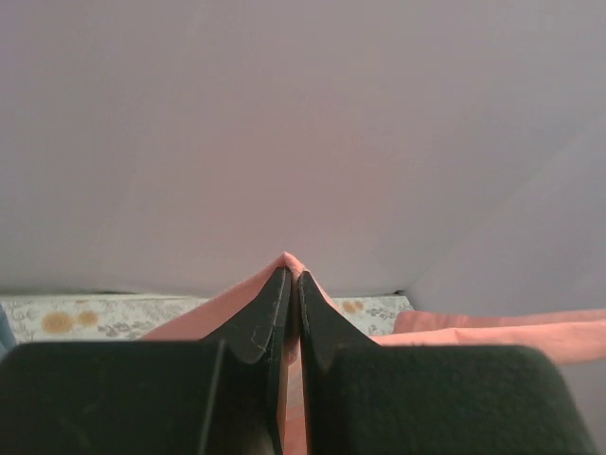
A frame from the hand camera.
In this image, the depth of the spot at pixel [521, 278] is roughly 858 millimetres.
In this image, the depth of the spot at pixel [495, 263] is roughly 907 millimetres.
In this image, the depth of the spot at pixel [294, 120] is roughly 514 millimetres.
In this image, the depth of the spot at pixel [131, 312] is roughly 619 millimetres.
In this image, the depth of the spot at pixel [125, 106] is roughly 417 millimetres.
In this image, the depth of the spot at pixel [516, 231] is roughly 876 millimetres.
